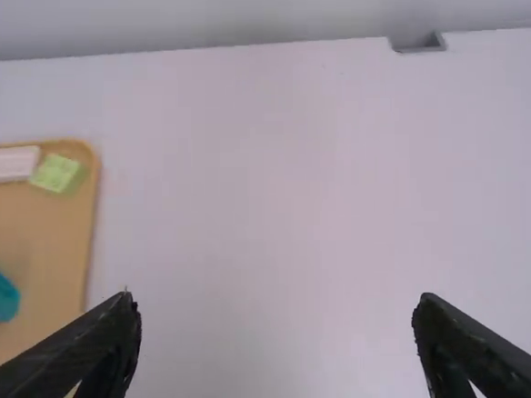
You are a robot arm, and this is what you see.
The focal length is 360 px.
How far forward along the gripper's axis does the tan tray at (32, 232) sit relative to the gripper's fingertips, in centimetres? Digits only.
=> 17.8
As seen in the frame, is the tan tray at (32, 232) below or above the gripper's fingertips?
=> Above.
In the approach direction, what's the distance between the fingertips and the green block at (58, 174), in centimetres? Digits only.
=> 20.6
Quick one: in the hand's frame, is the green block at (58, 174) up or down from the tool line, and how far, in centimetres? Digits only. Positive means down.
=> 5.3
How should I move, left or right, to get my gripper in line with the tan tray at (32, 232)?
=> left
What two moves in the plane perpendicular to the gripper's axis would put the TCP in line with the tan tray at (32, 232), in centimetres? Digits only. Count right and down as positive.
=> -20.2, 9.3
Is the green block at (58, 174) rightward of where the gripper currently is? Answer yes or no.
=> No.
